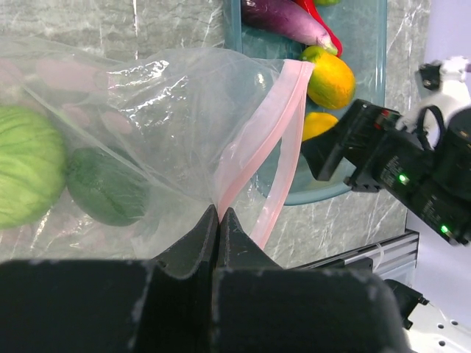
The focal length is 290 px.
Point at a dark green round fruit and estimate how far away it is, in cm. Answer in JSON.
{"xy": [110, 191], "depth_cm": 29.4}
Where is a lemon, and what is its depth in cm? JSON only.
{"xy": [331, 87], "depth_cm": 39.5}
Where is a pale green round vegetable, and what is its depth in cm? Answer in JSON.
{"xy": [33, 158], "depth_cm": 21.5}
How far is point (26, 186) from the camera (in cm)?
21.2
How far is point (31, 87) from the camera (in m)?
0.273
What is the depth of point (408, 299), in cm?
43.9
